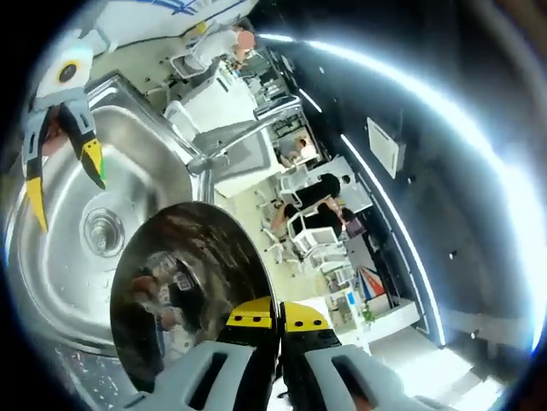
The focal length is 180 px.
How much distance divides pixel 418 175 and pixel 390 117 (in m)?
1.08

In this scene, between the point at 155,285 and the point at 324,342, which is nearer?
the point at 324,342

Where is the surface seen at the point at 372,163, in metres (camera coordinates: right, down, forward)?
(2.125, -1.116, 3.834)

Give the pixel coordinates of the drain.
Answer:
(102, 232)

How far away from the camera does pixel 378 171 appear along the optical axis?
3.75 metres

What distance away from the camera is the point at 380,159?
325.6cm

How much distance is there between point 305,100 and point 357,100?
8.090ft

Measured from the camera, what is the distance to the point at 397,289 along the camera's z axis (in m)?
4.38

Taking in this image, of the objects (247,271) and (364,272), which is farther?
(364,272)

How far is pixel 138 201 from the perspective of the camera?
36.1 centimetres

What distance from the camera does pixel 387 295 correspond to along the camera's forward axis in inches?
174.01

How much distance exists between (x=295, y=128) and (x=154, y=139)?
540.6 centimetres

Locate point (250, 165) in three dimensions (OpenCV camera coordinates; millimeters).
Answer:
(-144, -205, 793)

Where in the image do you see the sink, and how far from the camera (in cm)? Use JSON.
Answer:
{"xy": [150, 154], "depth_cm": 35.5}

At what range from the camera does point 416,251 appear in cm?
324.7

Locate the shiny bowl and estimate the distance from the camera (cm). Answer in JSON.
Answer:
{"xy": [185, 292], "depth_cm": 16.3}

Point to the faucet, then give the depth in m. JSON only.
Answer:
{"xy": [238, 138], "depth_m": 0.399}

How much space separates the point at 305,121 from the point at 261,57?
105.20 inches

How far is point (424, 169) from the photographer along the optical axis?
2.17 meters

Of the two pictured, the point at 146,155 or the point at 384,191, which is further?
the point at 384,191

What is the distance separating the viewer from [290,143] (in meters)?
4.08
